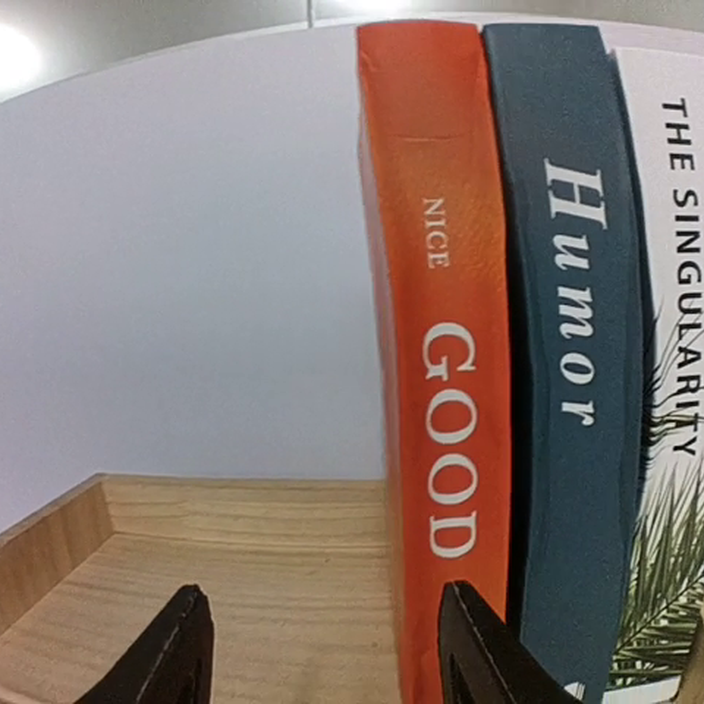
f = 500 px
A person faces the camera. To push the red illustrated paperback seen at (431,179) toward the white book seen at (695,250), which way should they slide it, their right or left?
left

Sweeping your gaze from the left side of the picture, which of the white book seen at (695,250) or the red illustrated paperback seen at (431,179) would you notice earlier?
the red illustrated paperback

